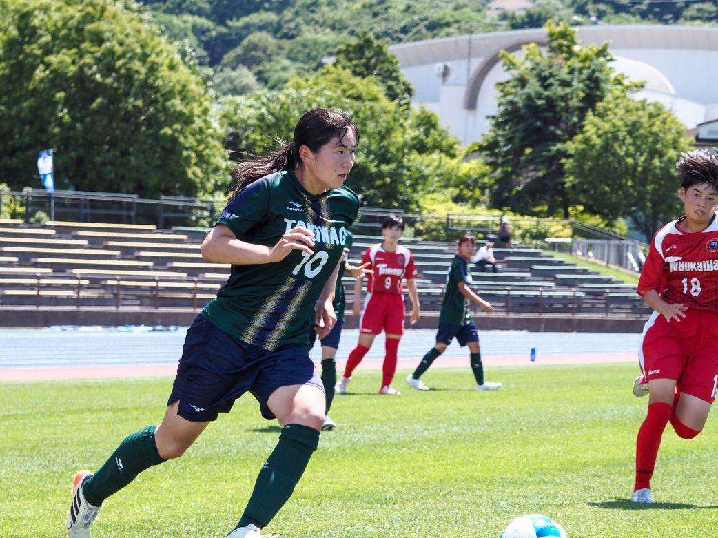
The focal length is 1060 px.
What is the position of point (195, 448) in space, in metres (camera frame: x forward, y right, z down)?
(8.47, -1.32, 1.45)

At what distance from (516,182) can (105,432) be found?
51916mm

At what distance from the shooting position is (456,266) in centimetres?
1399

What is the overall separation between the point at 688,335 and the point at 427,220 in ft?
109

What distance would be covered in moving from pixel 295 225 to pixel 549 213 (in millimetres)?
53931

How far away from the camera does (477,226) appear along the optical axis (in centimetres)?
4002

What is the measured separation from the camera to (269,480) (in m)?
4.29

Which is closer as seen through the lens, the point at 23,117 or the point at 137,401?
the point at 137,401

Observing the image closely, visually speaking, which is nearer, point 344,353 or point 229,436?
point 229,436

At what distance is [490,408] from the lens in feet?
39.6

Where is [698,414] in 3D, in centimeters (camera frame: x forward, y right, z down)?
(642, 205, 88)

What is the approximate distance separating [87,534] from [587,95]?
58464mm

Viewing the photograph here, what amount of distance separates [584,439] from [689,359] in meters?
3.06

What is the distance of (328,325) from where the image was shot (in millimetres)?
5152

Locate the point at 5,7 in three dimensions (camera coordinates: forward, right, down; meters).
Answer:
(49.88, -16.64, -12.34)

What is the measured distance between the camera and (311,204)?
4664mm

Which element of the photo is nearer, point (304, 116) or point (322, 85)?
point (304, 116)

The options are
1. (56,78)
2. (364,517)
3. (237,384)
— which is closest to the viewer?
(237,384)

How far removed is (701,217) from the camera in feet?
20.9

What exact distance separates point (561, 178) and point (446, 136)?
21.7 metres

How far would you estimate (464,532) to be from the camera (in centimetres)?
521

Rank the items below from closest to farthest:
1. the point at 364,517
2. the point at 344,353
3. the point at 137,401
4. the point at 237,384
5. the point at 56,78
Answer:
the point at 237,384 < the point at 364,517 < the point at 137,401 < the point at 344,353 < the point at 56,78

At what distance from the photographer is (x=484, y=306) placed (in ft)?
46.5
